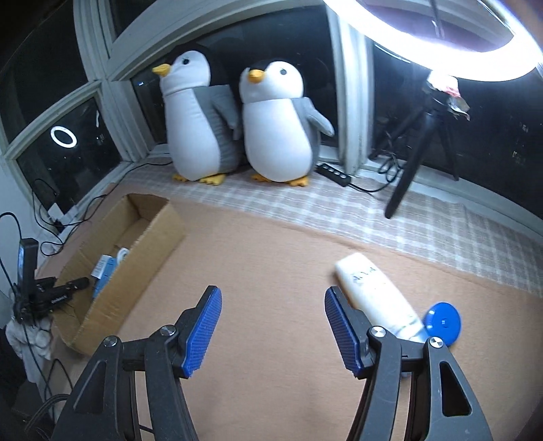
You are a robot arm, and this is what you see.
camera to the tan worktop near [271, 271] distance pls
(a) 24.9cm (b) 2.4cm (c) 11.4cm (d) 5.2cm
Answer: (a)
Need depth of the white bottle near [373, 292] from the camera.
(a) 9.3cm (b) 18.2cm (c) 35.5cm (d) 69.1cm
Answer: (b)
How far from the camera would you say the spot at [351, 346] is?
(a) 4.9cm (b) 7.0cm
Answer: (b)
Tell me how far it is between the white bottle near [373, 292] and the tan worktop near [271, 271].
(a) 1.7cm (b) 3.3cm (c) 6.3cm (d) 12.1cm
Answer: (d)
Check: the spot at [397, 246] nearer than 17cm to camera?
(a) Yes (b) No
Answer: (b)
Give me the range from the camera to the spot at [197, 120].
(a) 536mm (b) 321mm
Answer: (b)
